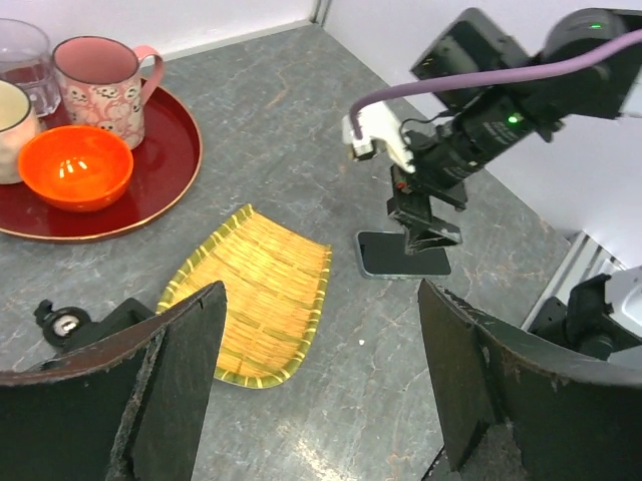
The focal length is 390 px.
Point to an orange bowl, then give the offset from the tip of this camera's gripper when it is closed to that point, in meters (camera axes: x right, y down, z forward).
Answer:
(75, 166), offset (-0.295, -0.107, 0.311)

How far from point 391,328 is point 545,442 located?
18.21 inches

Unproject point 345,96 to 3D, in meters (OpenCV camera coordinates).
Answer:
(0.036, -0.279, 0.754)

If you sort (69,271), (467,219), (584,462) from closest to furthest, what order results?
(584,462)
(69,271)
(467,219)

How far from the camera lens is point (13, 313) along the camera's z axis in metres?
0.395

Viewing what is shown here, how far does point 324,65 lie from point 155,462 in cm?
80.7

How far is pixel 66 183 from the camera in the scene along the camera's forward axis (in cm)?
44.7

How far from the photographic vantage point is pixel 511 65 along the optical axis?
1.024 feet

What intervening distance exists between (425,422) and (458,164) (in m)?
0.301

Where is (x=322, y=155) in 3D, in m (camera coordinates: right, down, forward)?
(-0.007, -0.141, 0.647)

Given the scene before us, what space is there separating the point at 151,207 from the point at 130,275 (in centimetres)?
9.3

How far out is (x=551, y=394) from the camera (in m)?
0.062

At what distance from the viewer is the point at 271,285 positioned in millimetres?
485

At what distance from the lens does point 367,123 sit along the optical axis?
1.217 feet

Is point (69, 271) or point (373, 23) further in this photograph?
point (373, 23)

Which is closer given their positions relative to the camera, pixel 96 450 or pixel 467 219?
pixel 96 450

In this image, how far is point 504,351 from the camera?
82 millimetres

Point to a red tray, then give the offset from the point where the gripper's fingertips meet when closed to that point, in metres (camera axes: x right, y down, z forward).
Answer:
[166, 160], offset (-0.221, -0.131, 0.393)

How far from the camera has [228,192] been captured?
552 mm
